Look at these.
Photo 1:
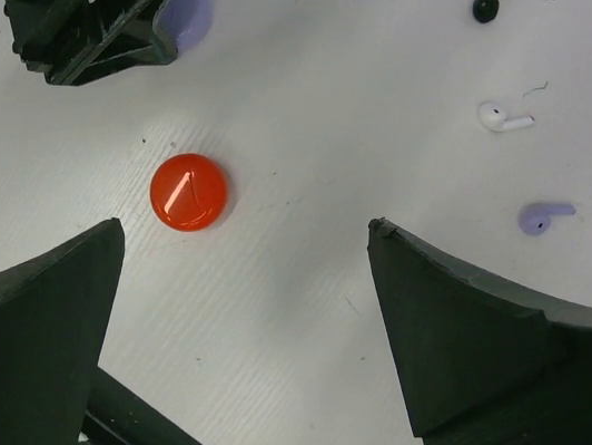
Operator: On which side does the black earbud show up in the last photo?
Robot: right
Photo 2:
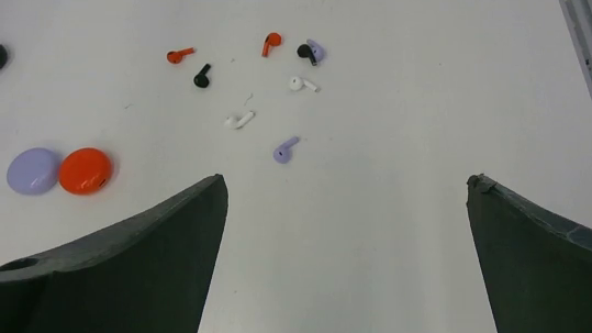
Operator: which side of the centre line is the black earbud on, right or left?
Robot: left
